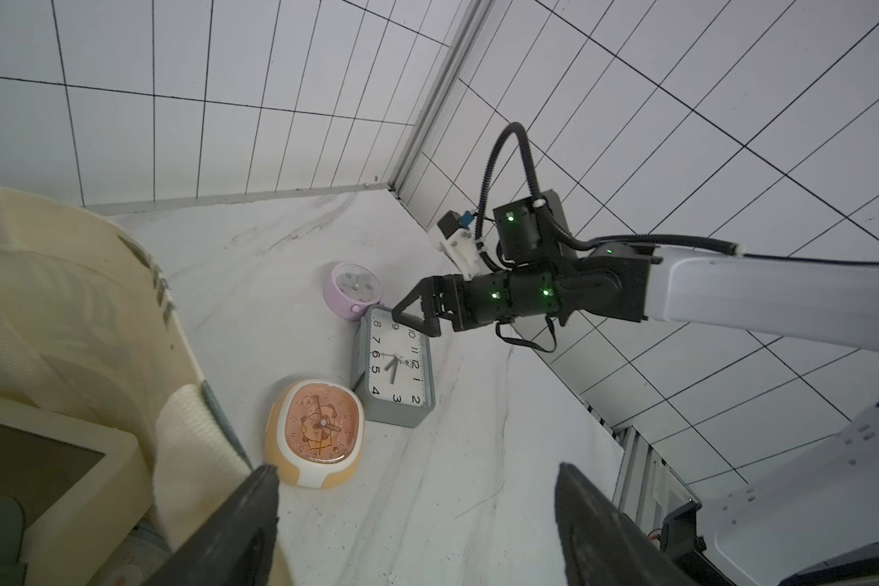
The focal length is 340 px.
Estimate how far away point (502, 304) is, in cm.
39.9
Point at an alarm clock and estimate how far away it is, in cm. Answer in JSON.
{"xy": [393, 357], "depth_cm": 45.3}
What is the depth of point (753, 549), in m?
0.315
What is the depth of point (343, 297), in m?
0.484
